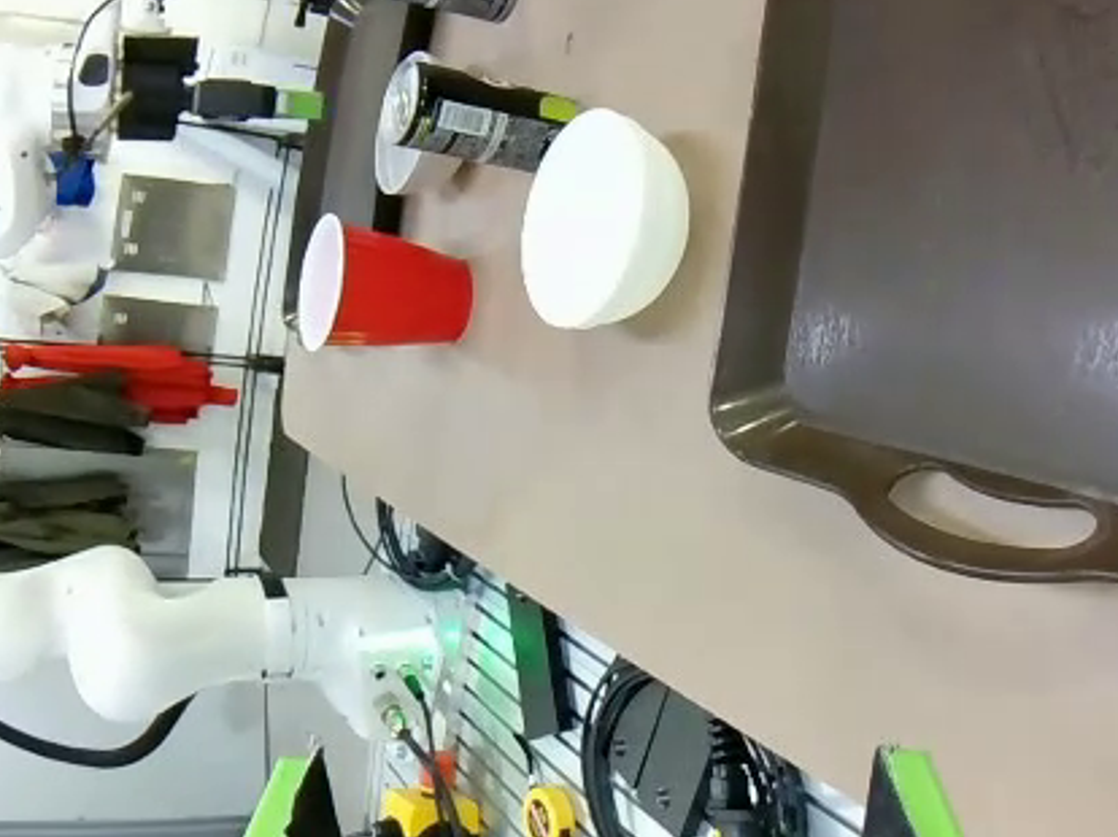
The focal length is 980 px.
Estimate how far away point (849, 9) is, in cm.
38.2
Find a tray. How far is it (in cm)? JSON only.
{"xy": [1089, 203], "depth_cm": 28.9}
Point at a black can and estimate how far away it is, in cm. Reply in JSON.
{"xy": [441, 109], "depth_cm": 52.4}
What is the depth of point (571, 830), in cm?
81.8
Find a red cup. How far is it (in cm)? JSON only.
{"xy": [374, 287], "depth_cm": 64.9}
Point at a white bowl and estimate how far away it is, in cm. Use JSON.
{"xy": [608, 203], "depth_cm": 45.9}
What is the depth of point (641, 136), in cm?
44.6
